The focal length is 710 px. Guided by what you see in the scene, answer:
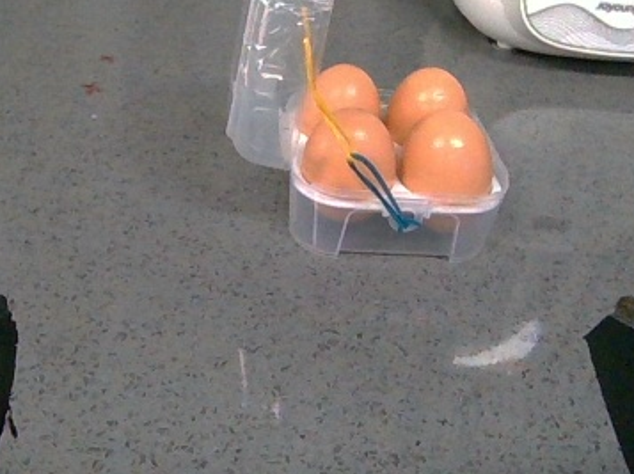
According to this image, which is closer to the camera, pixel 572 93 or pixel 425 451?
pixel 425 451

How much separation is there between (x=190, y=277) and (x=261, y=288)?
3.2 centimetres

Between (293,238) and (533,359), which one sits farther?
(293,238)

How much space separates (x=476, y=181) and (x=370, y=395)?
0.110m

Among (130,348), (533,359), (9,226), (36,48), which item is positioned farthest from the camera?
(36,48)

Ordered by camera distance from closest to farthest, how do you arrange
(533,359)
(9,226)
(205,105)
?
(533,359) < (9,226) < (205,105)

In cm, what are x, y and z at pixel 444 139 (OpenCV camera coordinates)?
(5.6, -4.4, 32.1)

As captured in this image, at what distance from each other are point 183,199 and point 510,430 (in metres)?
0.184

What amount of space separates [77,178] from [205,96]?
120 millimetres

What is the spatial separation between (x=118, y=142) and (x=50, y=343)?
0.156m

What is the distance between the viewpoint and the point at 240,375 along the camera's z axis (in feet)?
0.890

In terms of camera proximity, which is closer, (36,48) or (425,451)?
(425,451)

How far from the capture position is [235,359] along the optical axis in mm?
277

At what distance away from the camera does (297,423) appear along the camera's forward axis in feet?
0.847

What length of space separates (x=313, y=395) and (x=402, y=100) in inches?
6.33

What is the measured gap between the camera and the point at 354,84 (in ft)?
1.133

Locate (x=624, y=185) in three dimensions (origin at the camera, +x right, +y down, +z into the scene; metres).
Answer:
(0.172, -0.030, 0.418)

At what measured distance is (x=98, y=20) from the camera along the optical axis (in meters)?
0.542

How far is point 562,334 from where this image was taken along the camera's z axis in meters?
0.312

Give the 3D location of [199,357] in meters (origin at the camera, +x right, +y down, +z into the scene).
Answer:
(-0.046, 0.046, 0.276)

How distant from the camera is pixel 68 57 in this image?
47.8 cm

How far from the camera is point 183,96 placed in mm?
446

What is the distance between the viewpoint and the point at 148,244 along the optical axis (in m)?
0.325
